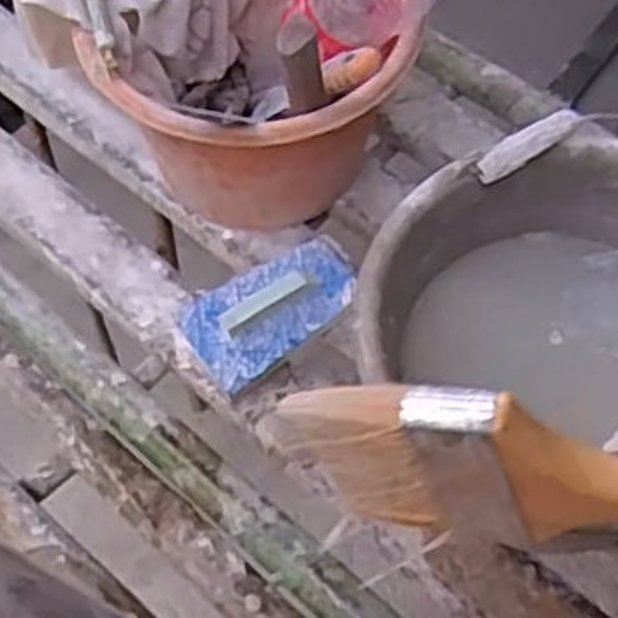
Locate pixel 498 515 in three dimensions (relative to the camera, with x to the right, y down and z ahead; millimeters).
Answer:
(72, 78, 394)

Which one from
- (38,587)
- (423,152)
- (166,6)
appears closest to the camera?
(38,587)

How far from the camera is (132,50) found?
77.6cm

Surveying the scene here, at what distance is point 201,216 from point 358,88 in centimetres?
22.5

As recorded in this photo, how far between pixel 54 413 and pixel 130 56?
293mm

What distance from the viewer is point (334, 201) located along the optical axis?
3.010ft

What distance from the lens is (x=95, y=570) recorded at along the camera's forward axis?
75.4 cm

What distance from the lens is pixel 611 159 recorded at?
71.3cm

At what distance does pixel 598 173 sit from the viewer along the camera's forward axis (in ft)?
2.367

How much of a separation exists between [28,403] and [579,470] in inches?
22.11

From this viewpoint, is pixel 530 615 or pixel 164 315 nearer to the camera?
pixel 530 615

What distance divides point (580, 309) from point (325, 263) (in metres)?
0.229

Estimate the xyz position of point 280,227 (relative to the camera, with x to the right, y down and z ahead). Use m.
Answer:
(-0.025, -0.072, 0.878)

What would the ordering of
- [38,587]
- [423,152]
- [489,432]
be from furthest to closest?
1. [423,152]
2. [38,587]
3. [489,432]

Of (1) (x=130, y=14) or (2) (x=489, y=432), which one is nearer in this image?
(2) (x=489, y=432)

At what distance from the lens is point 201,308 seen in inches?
33.23

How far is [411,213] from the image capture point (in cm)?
68.3

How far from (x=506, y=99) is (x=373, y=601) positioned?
50.1 cm

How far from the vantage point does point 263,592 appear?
74.9cm

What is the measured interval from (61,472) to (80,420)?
44 millimetres

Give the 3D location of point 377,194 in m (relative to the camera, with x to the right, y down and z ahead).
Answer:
(0.062, -0.104, 0.916)

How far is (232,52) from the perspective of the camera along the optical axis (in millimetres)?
899

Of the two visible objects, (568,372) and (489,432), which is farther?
(568,372)
